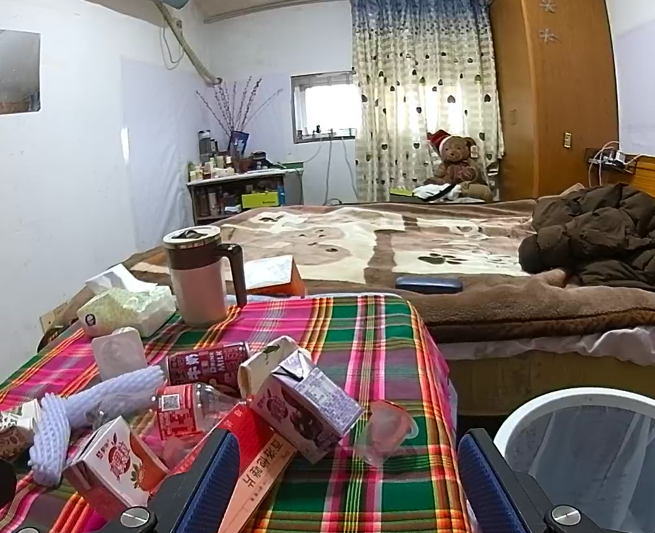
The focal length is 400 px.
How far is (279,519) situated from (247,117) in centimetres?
300.3

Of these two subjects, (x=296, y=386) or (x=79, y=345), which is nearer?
(x=296, y=386)

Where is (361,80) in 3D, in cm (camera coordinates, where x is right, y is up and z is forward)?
(22.1, 133.2, 263.4)

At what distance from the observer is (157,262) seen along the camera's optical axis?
1.054 metres

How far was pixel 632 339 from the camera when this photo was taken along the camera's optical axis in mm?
625

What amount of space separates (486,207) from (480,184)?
793mm

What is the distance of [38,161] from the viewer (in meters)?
1.342

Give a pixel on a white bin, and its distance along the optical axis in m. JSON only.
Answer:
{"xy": [622, 472], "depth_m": 0.293}

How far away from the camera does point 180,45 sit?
2374mm

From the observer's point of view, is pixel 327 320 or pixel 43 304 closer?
pixel 327 320

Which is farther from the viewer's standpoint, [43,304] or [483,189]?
[483,189]

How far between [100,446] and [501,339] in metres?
0.664

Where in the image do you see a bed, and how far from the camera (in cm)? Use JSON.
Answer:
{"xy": [485, 268], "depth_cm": 99.2}

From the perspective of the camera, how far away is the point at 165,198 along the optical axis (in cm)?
236.9

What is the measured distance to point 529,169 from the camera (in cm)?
201.9

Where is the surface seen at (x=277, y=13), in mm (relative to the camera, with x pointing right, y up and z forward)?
(-392, 1978, 2643)

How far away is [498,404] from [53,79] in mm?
2039

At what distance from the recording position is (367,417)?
1.087ft

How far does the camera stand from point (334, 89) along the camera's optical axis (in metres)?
2.764
